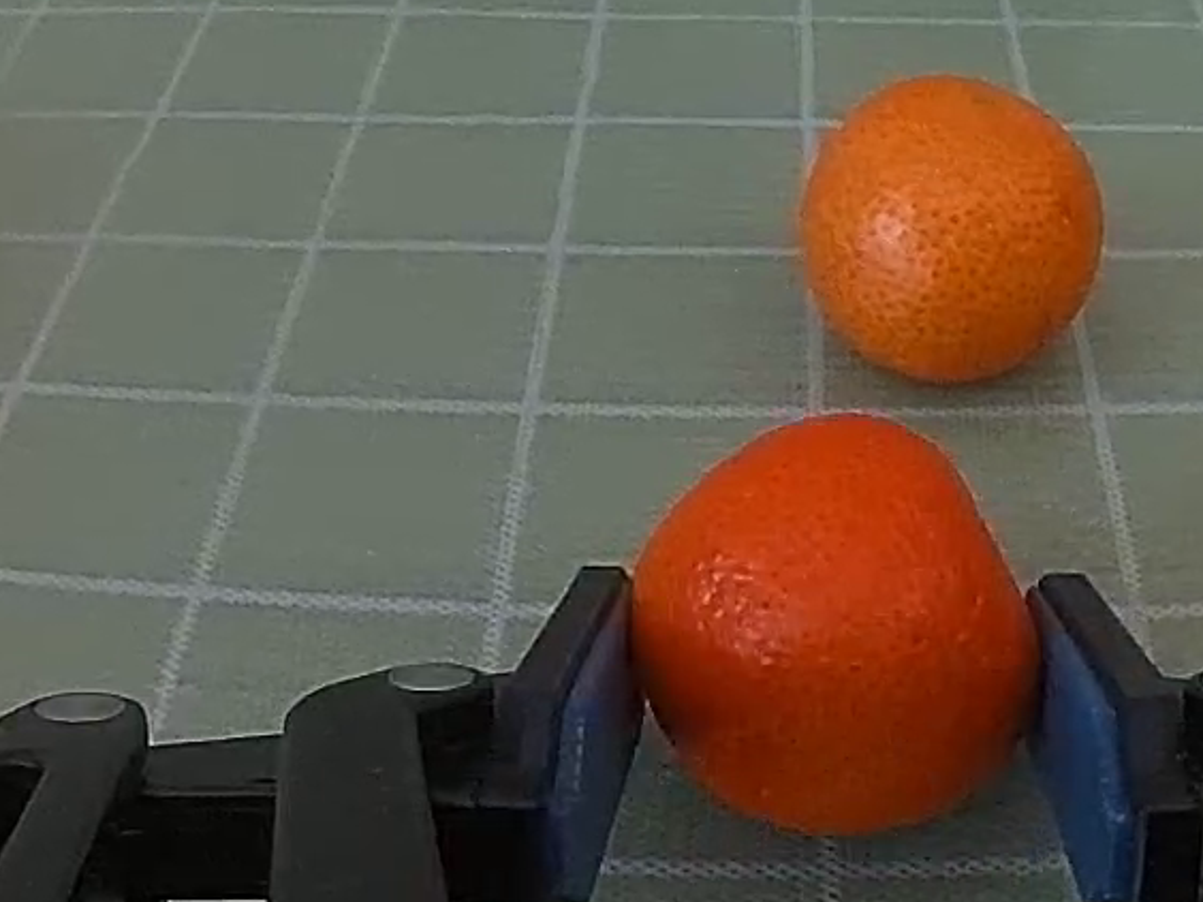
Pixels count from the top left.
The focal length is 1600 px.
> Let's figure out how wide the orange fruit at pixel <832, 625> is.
The orange fruit at pixel <832, 625> is roughly 3.2 cm across.
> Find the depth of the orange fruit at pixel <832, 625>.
Along the camera's viewing axis, the orange fruit at pixel <832, 625> is 12.6 cm out.
